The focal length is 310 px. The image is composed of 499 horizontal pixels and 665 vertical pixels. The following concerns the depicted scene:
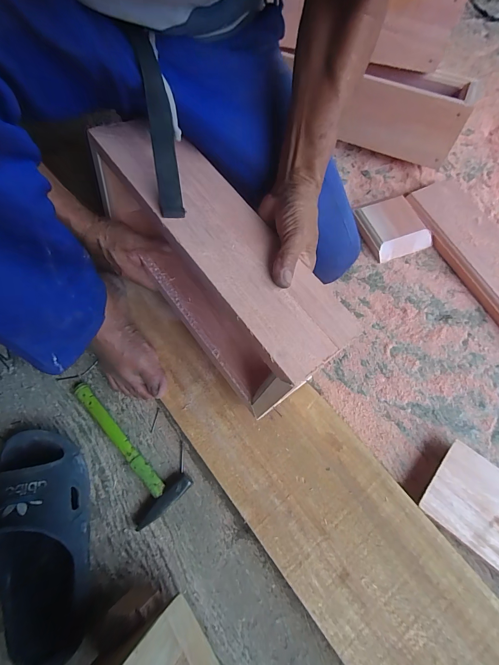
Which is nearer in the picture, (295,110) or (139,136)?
(295,110)

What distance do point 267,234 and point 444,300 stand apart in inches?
14.84

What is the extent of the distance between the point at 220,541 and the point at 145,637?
0.136m

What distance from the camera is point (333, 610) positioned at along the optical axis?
37.3 cm

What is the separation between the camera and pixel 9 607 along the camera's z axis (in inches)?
15.20

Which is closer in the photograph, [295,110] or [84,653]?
[295,110]

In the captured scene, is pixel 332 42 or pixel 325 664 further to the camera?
pixel 325 664

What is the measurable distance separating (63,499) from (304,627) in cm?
35.3

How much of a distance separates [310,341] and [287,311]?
0.041 m

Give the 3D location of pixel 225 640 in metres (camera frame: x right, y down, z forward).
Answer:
(-0.030, 0.387, 0.392)

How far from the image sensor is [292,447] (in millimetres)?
441

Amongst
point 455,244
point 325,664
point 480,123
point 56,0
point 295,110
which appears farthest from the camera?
point 480,123

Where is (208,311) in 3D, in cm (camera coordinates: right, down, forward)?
(-5.8, -2.9, 43.6)

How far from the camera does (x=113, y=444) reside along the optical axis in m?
0.480

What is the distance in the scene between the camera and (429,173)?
651 millimetres

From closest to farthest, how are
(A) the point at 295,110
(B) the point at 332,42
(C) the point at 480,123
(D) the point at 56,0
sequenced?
(D) the point at 56,0 → (B) the point at 332,42 → (A) the point at 295,110 → (C) the point at 480,123

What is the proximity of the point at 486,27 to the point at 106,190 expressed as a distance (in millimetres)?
1101

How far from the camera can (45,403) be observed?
1.652 feet

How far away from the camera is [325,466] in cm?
43.2

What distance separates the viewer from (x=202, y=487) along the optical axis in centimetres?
45.5

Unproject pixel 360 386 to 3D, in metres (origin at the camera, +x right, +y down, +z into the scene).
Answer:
(0.178, 0.087, 0.500)

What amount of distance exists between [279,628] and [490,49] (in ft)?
4.280

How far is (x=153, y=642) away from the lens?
314 millimetres
